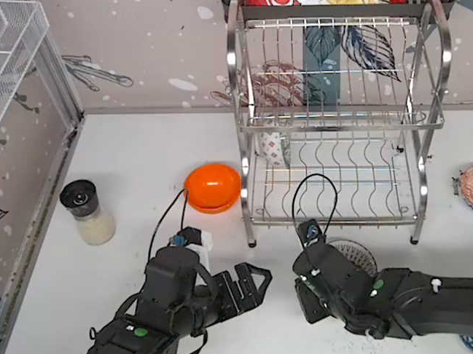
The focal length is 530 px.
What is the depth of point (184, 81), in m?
1.240
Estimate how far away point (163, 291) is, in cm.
65.4
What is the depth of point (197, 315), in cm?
71.9
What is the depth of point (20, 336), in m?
0.899
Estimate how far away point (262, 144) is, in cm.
101.9
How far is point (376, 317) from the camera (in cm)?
65.7
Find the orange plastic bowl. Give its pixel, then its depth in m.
(212, 188), 1.057 m
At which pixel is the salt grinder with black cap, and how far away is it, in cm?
(81, 200), 94.2 cm
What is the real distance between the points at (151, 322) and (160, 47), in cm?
69.9
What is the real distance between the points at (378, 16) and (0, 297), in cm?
86.9
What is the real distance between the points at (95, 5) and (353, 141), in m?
0.602
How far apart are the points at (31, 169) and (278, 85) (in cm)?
57.6
